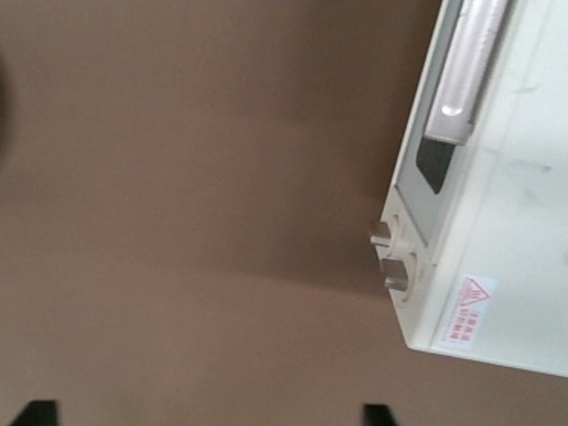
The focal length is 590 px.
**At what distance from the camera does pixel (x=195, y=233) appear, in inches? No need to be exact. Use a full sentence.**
In this image, the depth of pixel (x=195, y=233) is roughly 23 inches.

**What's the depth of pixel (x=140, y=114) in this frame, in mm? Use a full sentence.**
Along the camera's viewing axis, pixel (x=140, y=114) is 544 millimetres out.

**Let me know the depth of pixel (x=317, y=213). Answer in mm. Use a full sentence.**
Measured from the camera, pixel (x=317, y=213) is 586 millimetres away.

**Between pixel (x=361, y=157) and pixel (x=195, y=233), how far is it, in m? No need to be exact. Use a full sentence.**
Measured in 3D, the distance from pixel (x=195, y=233) to pixel (x=361, y=157) is 0.18 metres.

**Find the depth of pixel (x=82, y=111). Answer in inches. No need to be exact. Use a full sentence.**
In this image, the depth of pixel (x=82, y=111) is roughly 21 inches.

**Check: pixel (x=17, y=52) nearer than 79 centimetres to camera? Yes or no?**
yes

